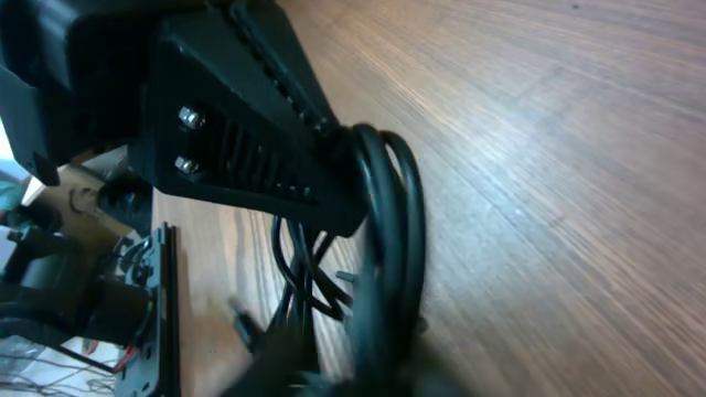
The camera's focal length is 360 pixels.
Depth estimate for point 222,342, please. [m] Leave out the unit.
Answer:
0.348
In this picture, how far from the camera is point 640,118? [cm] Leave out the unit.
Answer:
23.2
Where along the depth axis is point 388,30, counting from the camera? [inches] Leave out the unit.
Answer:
18.0
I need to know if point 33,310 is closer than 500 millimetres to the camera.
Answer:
yes
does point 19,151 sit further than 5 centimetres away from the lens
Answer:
yes
